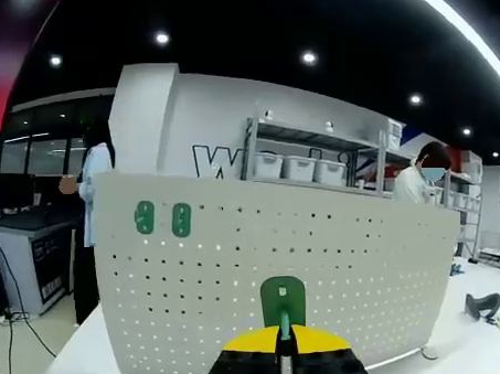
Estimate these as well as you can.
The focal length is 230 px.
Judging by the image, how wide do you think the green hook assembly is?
around 23 mm
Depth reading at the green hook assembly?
around 121 mm
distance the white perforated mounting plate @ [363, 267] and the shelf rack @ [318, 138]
around 2394 mm
